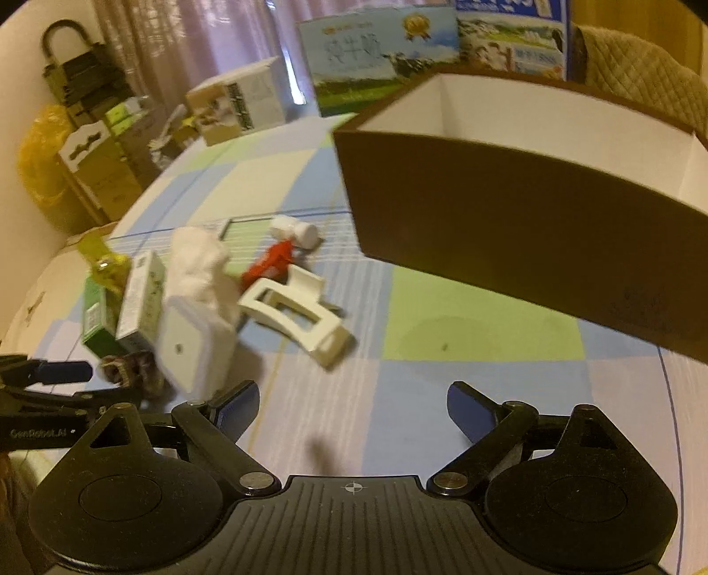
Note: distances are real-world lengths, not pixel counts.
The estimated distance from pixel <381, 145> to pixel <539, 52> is 48 cm.
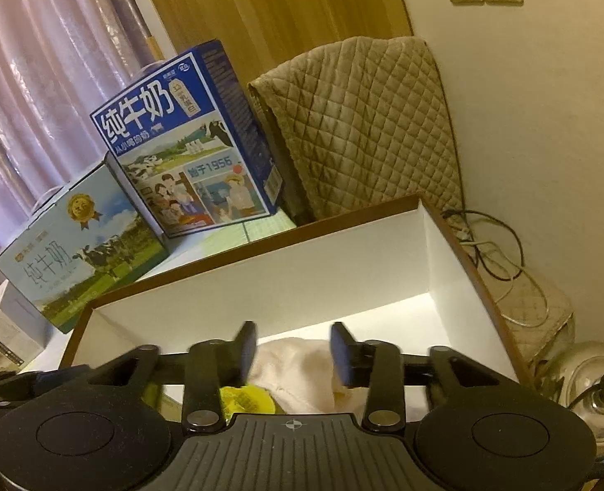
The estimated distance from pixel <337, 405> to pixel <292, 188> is 46 cm.
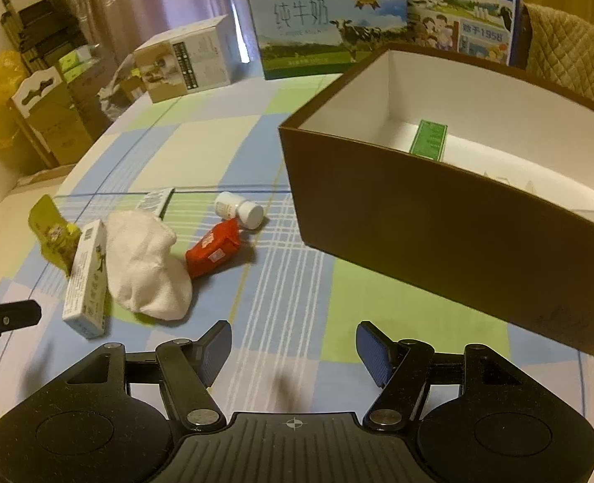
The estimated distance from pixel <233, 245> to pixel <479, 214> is 19 cm.
